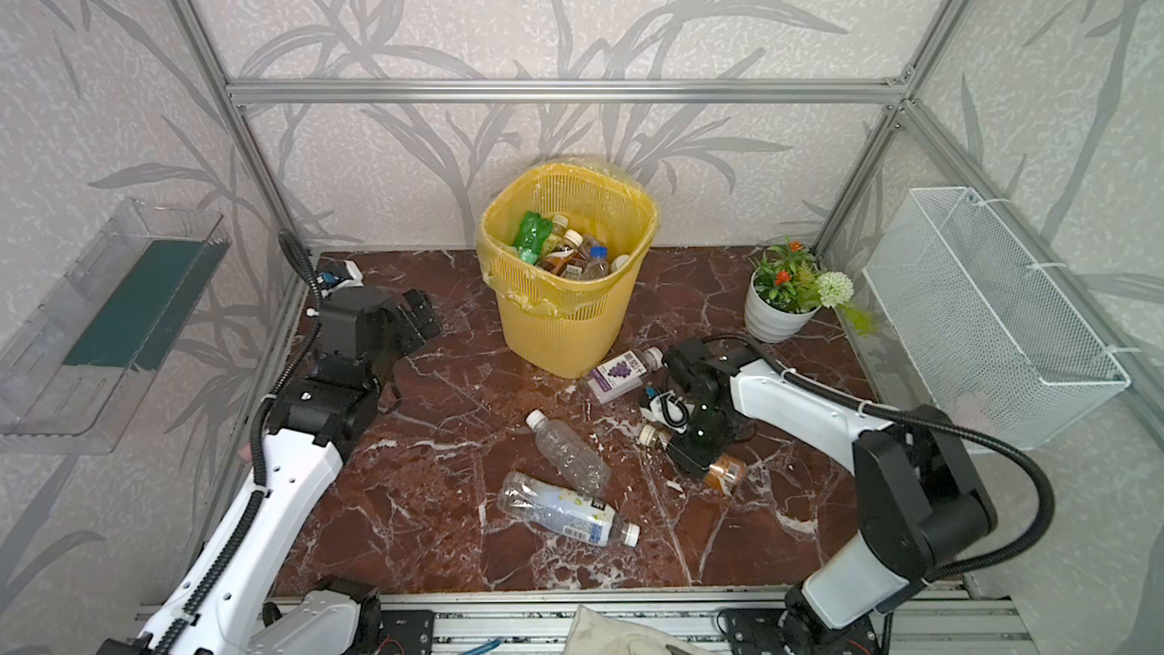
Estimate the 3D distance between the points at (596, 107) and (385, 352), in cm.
63.1
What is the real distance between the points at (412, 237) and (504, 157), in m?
0.305
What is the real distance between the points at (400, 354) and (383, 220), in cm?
60.2
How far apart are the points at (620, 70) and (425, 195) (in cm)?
46.9
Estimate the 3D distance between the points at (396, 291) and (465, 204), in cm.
23.8
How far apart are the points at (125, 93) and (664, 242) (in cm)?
102.4
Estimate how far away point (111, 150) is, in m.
0.734
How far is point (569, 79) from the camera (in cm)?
96.6
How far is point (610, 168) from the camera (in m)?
0.944
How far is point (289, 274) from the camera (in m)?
1.247
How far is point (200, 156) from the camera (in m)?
0.923
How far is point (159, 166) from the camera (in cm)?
82.6
